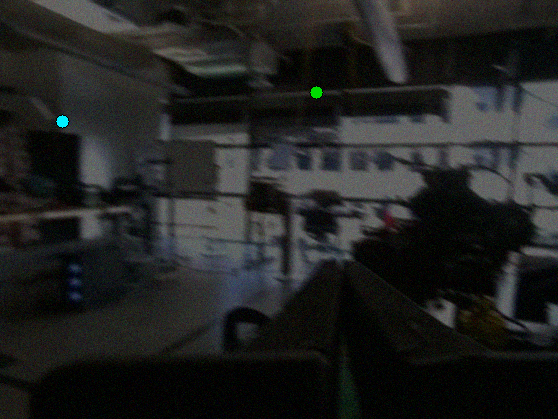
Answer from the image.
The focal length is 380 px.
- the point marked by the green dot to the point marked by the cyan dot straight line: 2.99 m
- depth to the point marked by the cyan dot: 4.35 m
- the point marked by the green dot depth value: 4.84 m
